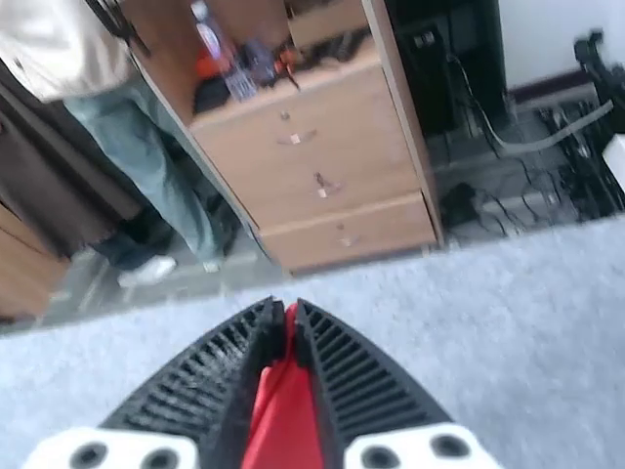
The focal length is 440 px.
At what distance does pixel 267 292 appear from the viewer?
421mm

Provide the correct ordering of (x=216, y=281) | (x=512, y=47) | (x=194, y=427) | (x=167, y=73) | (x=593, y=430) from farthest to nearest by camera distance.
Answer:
(x=216, y=281), (x=512, y=47), (x=167, y=73), (x=593, y=430), (x=194, y=427)

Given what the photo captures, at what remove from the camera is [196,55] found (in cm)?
107.3

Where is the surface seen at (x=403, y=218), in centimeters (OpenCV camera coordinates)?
(26.5, -3.2, 122.2)

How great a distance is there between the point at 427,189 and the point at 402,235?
0.612 feet

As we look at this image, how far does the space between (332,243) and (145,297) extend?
2.456 ft

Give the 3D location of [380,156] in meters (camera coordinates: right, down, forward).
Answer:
(0.176, -0.178, 1.075)

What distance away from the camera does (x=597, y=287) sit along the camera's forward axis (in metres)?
0.300

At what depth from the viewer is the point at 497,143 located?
4.248ft

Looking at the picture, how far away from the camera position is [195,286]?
5.013 ft

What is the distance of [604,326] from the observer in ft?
0.933

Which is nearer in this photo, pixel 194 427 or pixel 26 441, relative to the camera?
pixel 194 427

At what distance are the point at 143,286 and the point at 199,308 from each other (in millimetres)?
1309

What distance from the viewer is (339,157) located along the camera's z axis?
1083 millimetres

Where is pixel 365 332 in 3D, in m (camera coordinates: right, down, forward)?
(0.046, 0.082, 0.354)

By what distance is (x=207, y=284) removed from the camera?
150.7 centimetres

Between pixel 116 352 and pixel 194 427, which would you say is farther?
pixel 116 352

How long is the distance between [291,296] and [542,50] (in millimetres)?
1174

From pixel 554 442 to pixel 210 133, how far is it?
92.8 centimetres

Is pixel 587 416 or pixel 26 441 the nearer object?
pixel 587 416

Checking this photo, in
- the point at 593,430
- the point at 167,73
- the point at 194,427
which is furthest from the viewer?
the point at 167,73

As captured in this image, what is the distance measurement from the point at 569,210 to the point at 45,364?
111.0 centimetres

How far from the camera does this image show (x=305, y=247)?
1329 mm
